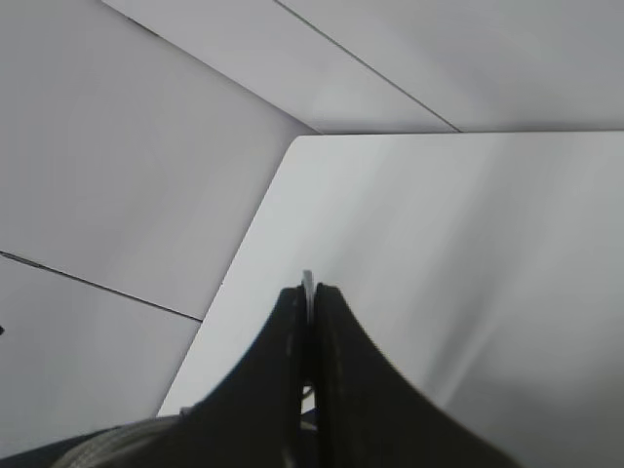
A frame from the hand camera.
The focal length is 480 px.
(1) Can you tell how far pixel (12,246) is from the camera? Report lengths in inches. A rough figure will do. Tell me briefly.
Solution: Pixel (12,246) is at a depth of 26 inches.
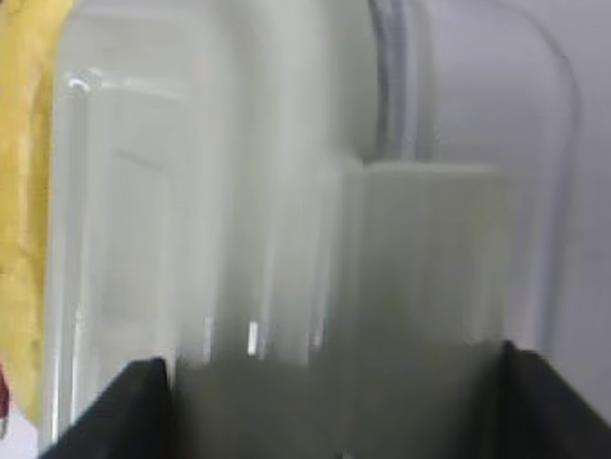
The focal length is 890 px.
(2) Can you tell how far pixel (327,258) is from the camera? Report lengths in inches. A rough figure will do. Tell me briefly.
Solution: Pixel (327,258) is at a depth of 4 inches.
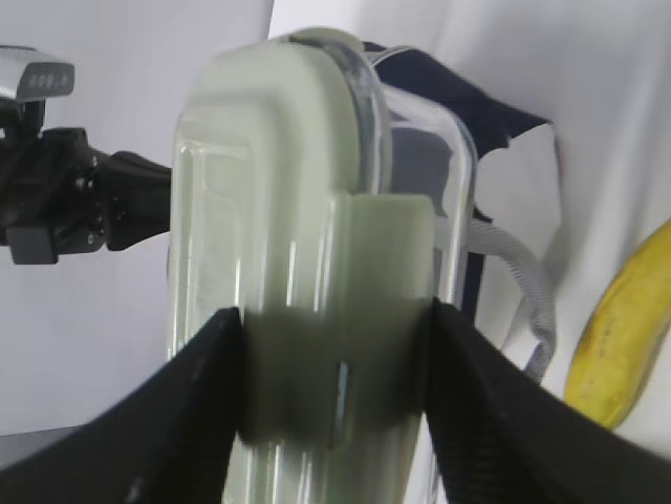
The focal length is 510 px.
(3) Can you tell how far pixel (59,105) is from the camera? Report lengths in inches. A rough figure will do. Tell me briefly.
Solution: Pixel (59,105) is at a depth of 26 inches.
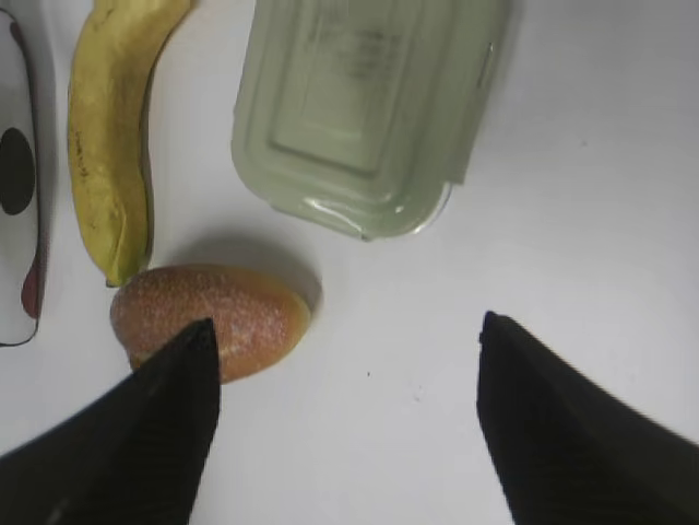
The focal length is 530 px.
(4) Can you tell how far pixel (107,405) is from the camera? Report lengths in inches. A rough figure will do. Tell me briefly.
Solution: Pixel (107,405) is at a depth of 3 inches.
